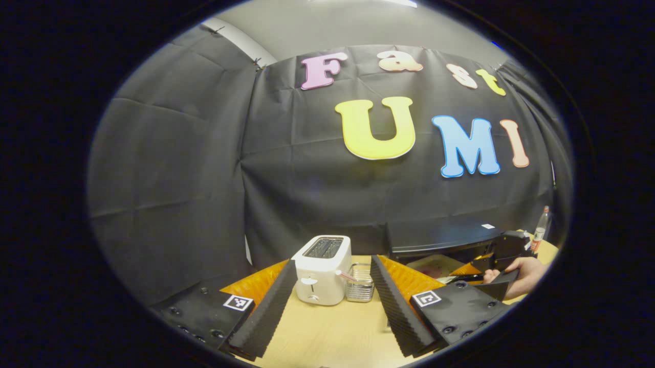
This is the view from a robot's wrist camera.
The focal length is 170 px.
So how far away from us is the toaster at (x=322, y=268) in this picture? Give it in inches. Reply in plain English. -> Estimated at 13.2 in.
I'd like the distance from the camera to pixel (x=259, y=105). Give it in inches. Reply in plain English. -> The camera is 30.3 in from pixel (x=259, y=105).
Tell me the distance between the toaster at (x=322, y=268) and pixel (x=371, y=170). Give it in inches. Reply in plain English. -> I get 18.0 in.
